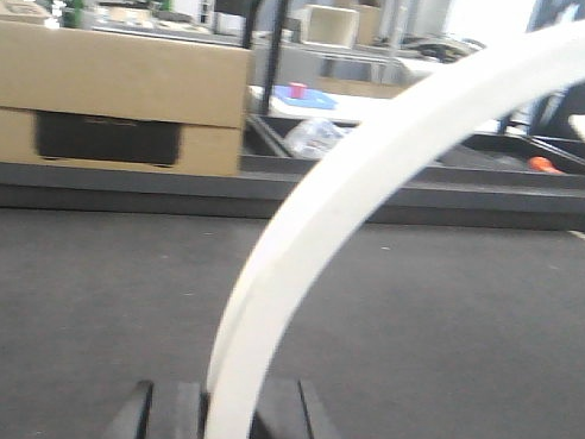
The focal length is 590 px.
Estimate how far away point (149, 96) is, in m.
0.959
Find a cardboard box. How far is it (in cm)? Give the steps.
Position in the image: (51, 96)
Endpoints: (92, 167), (105, 32)
Apparent span = sqrt((105 - 92)**2 + (167 - 32)**2) = 136 px
True span ~ 21.3 cm
Distance = focal length * true span / apparent span = 590 * 21.3 / 136 = 92.4 cm
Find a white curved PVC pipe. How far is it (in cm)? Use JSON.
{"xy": [429, 118], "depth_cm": 8.7}
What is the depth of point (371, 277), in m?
0.908
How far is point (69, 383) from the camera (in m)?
0.598
